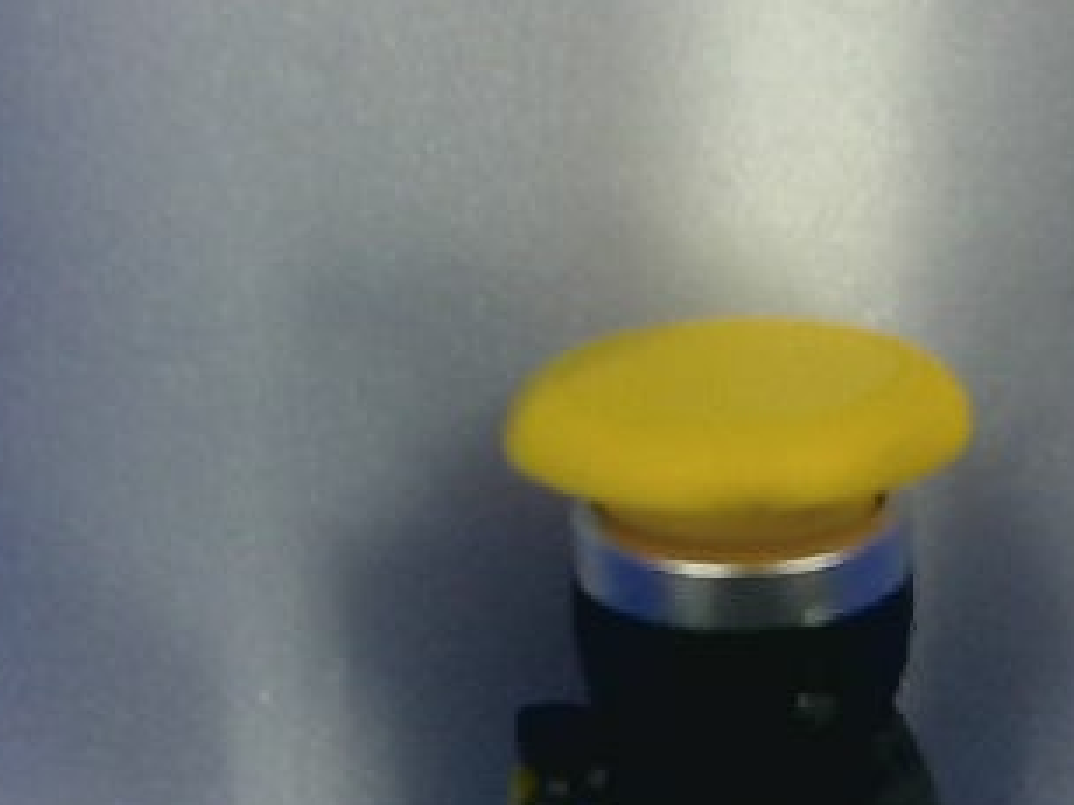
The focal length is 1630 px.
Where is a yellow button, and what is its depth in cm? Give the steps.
Position in the image: (746, 435)
Edge pixels: (505, 437), (967, 437)
Apparent span = 967 − 505 = 462 px
Actual span ≈ 4.0 cm
Depth = focal length × actual span / apparent span = 1630 × 4.0 / 462 = 14.1 cm
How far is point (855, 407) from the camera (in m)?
0.14
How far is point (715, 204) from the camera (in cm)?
15.5
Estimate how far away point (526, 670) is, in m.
0.17
